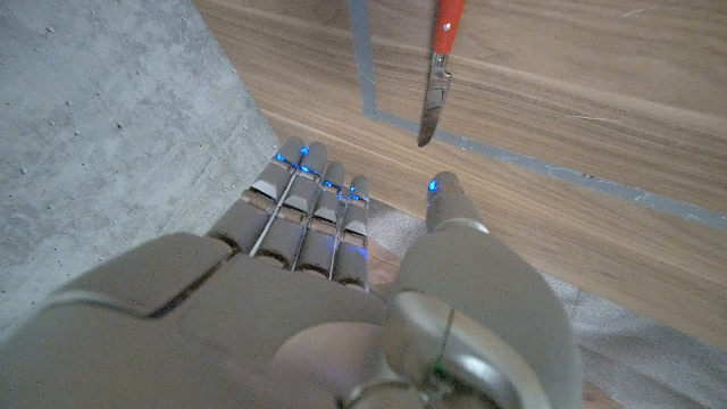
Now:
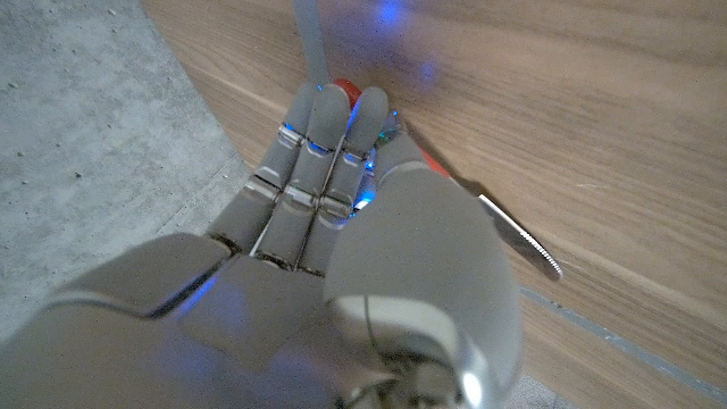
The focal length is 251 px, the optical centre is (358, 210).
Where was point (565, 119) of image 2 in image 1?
out of view
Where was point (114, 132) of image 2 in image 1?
[143, 79]
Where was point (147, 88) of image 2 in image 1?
[165, 30]
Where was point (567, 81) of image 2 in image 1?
out of view
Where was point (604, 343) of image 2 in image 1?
[633, 206]
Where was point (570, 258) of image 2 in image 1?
[608, 112]
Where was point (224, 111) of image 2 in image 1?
[241, 50]
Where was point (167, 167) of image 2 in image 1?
[193, 117]
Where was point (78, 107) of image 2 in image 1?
[109, 52]
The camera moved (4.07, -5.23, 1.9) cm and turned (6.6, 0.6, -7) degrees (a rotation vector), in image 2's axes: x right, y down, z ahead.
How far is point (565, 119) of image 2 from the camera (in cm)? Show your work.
Same point in image 1: out of view, so can't triangulate
Estimated depth ≈ 11.2 cm
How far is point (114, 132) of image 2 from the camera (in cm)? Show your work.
Same point in image 1: (143, 79)
Lens distortion: small, but non-square pixels can throw off triangulation
Estimated depth ≈ 28.1 cm
